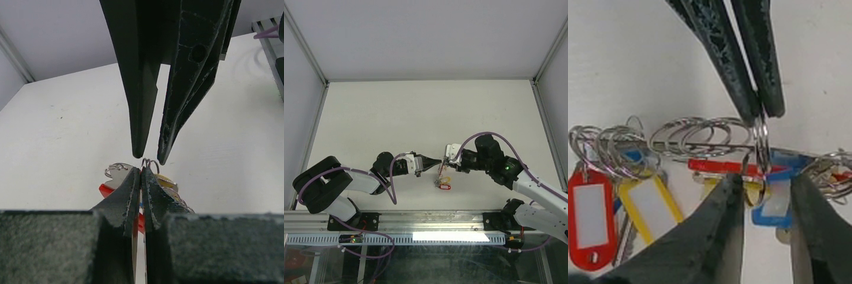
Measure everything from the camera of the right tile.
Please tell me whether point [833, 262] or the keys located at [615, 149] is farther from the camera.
the keys located at [615, 149]
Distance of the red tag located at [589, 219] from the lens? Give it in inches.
10.7 in
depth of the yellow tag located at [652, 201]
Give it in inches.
11.0 in
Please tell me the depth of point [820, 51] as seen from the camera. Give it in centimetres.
31.1 cm
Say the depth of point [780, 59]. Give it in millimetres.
306 mm
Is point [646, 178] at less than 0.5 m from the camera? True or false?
true
